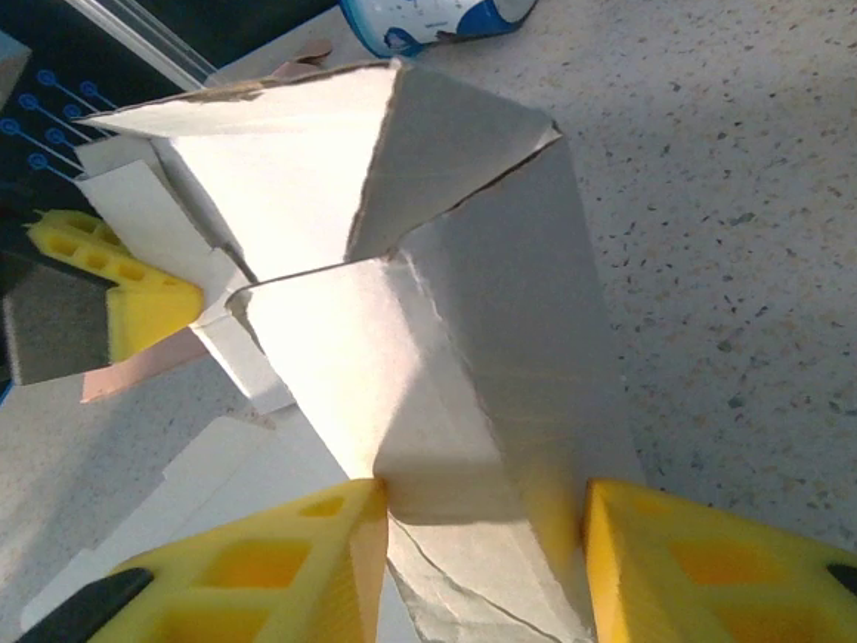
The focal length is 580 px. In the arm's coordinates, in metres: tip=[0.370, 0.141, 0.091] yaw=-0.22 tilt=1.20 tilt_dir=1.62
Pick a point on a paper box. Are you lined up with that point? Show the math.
Paper box: at (395, 206)
Spot straight below the gripper: (483, 509)
Gap right in the image ≈ 0.019 m, after correcting for the viewing angle (in raw pixels, the point is left of the landing spot)
Gap up in the image ≈ 0.019 m
Image right, in the arm's axes = (cos(yaw), sin(yaw)) = (cos(-0.22), sin(-0.22)) = (0.976, -0.218)
Image up, in the arm's axes = (-sin(yaw), cos(yaw)) = (0.218, 0.976)
Move = gap right × image right + gap up × image up = 0.019 × (0.976, -0.218) + 0.019 × (0.218, 0.976) = (0.023, 0.014) m
New position = tip + move = (0.370, 0.141) + (0.023, 0.014) = (0.393, 0.155) m
Length of the move = √(0.023² + 0.014²) = 0.027 m
Lined up (within 0.02 m)? 0.027 ≥ 0.02, so no
